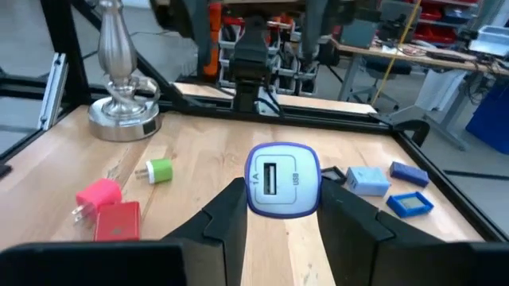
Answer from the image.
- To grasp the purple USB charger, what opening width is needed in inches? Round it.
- Approximately 1 inch
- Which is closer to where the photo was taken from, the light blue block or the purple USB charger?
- The purple USB charger
